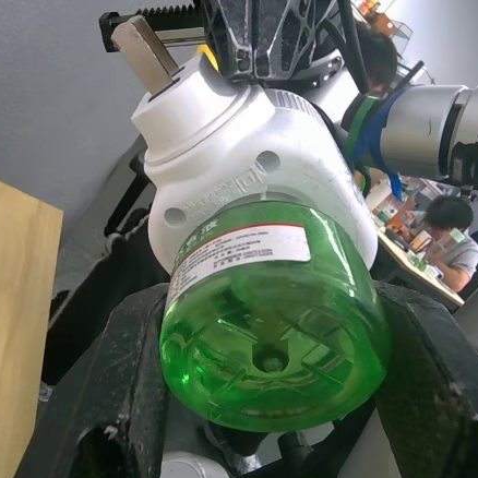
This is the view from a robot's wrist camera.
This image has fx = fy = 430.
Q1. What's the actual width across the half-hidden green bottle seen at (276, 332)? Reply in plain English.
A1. The half-hidden green bottle seen at (276, 332): about 1.5 inches.

